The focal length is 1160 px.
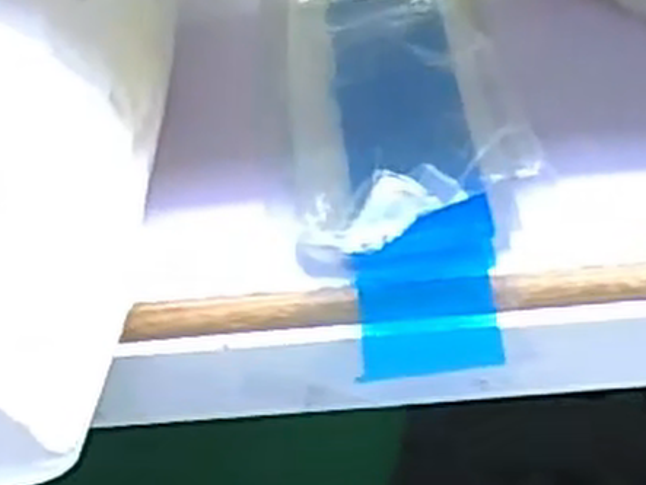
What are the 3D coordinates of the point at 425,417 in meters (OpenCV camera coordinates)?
(0.051, 0.086, 0.579)

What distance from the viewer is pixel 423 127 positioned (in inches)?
14.60

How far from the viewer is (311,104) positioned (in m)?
0.408

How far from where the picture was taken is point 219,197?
375 mm

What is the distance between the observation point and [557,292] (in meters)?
0.360

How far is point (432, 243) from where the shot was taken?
350 millimetres

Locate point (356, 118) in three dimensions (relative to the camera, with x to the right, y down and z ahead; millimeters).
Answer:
(11, -42, 390)

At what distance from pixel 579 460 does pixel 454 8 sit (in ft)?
0.798

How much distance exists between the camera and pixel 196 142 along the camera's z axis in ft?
1.278

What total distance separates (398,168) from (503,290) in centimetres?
5.0

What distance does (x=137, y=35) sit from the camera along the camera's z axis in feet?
1.178

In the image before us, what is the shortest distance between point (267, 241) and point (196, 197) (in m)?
0.027

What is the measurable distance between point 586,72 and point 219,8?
142 millimetres

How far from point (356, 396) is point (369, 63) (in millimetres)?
113

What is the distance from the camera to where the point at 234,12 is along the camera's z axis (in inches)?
17.48

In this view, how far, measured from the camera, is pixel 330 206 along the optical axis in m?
0.364

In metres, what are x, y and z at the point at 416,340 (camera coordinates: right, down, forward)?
(0.028, 0.029, 0.345)
